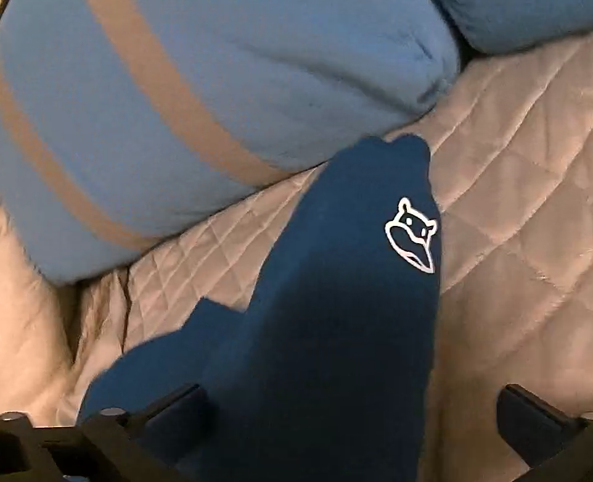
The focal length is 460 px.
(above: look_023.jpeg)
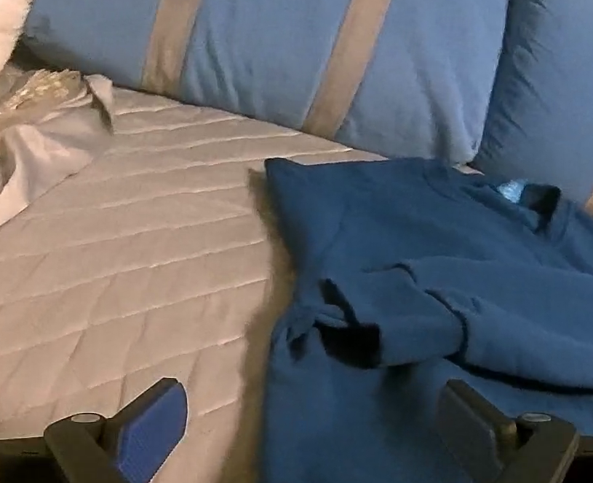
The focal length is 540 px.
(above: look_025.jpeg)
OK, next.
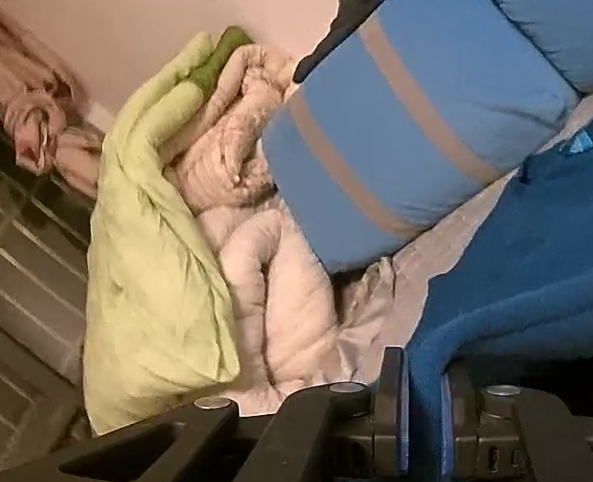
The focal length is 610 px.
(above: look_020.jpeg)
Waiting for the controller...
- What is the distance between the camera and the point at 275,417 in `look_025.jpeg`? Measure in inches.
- 10.1 inches
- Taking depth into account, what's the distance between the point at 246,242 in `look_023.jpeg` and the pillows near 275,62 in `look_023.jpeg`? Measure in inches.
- 6.3 inches
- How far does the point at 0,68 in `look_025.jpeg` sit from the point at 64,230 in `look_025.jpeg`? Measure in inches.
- 8.2 inches
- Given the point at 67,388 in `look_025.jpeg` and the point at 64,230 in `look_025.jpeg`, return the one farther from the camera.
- the point at 64,230 in `look_025.jpeg`
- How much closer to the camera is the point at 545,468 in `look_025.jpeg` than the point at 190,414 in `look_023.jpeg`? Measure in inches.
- 1.8 inches
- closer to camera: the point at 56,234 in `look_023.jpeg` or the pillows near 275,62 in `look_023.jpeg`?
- the pillows near 275,62 in `look_023.jpeg`
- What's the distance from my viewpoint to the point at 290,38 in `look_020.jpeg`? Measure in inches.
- 55.8 inches
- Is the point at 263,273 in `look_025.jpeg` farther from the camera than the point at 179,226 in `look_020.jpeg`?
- no
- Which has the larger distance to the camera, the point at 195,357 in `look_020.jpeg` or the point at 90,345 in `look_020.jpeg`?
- the point at 90,345 in `look_020.jpeg`
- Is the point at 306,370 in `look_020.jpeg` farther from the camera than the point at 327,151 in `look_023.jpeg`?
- yes
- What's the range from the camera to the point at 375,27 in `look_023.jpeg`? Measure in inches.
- 10.2 inches
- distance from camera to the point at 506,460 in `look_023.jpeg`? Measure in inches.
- 6.3 inches
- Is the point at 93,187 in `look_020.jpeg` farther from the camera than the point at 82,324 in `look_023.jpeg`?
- yes
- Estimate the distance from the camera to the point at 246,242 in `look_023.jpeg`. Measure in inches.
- 15.4 inches
